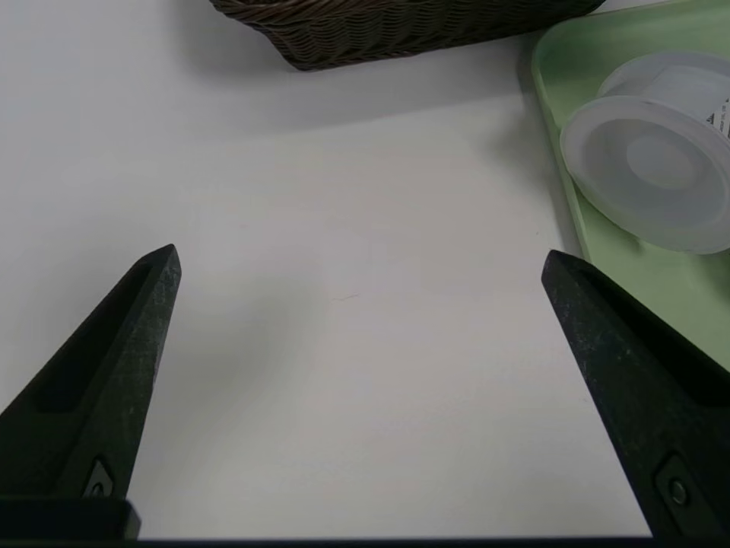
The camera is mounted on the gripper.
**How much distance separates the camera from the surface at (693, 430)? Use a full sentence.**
From the lens, the surface at (693, 430) is about 7.8 centimeters away.

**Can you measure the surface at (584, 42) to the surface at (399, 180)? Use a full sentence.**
The actual distance between the surface at (584, 42) and the surface at (399, 180) is close to 16.8 centimeters.

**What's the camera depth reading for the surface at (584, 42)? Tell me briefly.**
The surface at (584, 42) sits 36.3 centimeters from the camera.

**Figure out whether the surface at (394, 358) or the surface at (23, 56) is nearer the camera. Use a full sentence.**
Measured from the camera, the closer of the surface at (23, 56) and the surface at (394, 358) is the surface at (394, 358).

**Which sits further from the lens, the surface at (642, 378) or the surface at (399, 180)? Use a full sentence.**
Out of the surface at (399, 180) and the surface at (642, 378), the one further from the camera is the surface at (399, 180).

